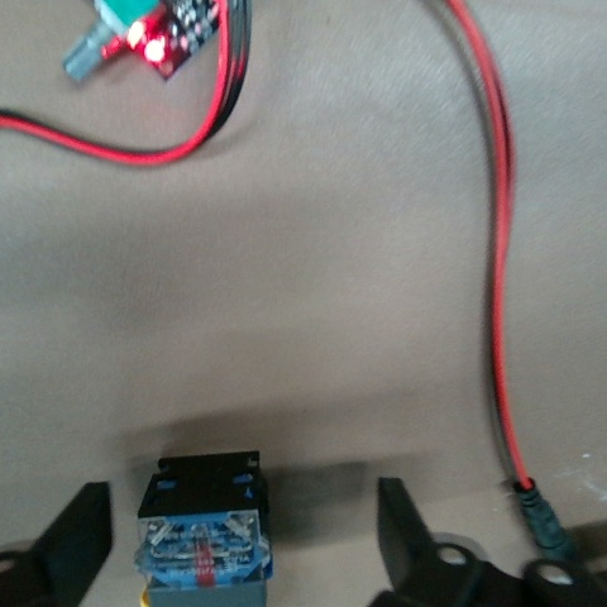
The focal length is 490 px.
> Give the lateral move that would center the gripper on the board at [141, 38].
Left 0.8 in
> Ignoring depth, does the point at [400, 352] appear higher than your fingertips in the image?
Yes
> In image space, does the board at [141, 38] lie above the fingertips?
Yes
